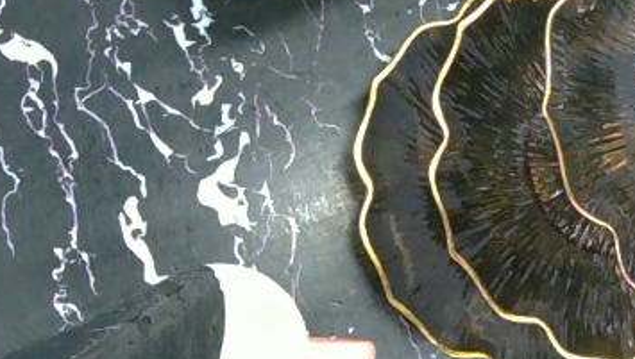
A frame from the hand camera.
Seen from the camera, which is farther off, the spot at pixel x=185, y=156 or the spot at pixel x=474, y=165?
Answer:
the spot at pixel x=185, y=156
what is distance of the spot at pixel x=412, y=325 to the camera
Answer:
472 millimetres from the camera.
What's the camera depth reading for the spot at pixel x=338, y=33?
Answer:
495 millimetres or so.
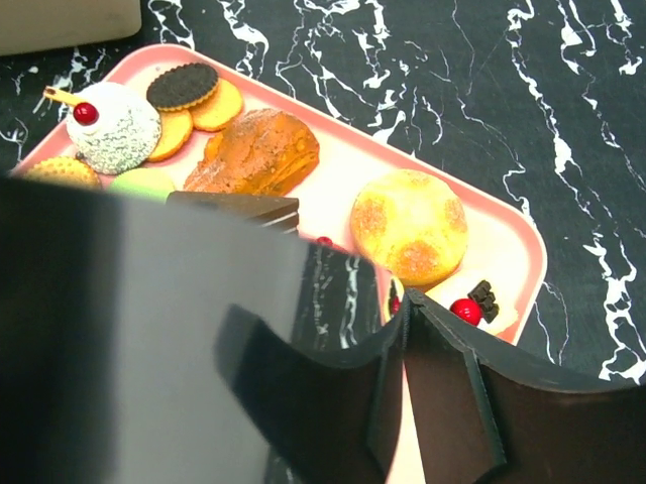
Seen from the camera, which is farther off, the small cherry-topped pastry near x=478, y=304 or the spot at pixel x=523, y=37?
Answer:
the spot at pixel x=523, y=37
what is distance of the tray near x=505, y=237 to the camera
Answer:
266 millimetres from the camera.
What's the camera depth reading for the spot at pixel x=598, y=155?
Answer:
296 millimetres or so.
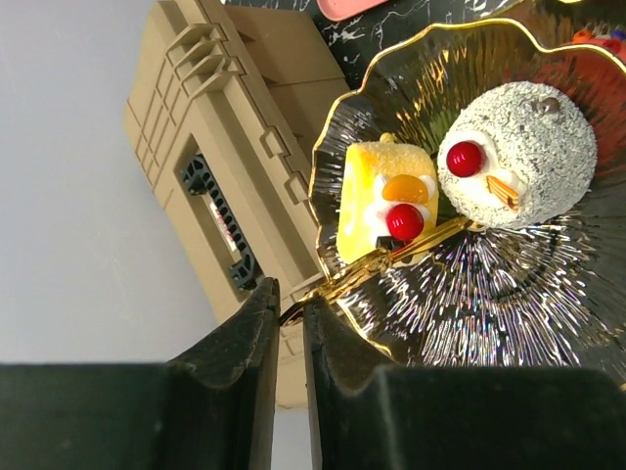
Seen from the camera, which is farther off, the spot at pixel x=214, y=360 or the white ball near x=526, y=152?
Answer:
the white ball near x=526, y=152
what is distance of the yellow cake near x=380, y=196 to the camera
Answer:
177 millimetres from the camera.
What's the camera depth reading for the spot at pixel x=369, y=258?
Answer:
177 millimetres or so.
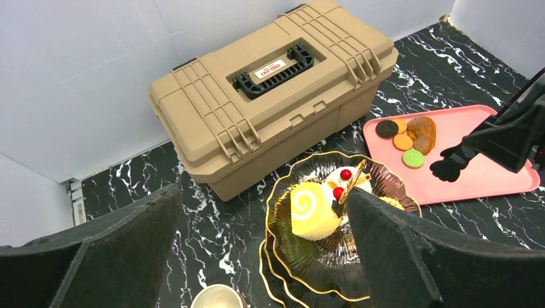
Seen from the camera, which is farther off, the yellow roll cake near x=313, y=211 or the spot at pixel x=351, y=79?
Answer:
the spot at pixel x=351, y=79
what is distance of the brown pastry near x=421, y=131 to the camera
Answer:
616 millimetres from the camera.
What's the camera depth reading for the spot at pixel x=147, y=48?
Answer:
549 millimetres or so.
